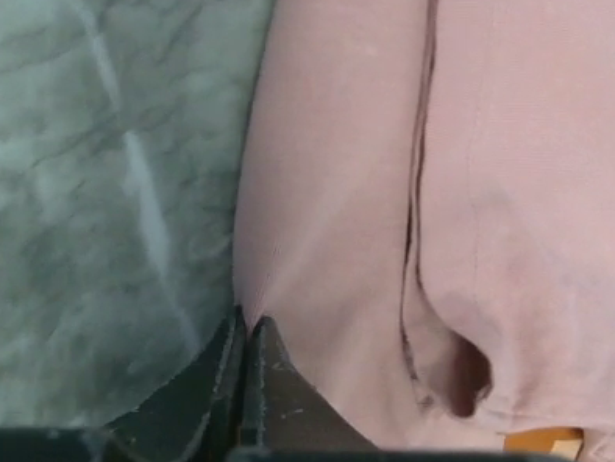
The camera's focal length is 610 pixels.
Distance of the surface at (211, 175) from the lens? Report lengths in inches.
5.4 in
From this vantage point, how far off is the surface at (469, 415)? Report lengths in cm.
19.1 cm
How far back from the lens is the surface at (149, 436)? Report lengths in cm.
7.4 cm
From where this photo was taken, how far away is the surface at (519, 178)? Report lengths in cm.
17.9 cm
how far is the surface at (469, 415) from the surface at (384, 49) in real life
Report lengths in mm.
115 mm
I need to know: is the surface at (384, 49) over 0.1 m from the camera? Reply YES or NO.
YES
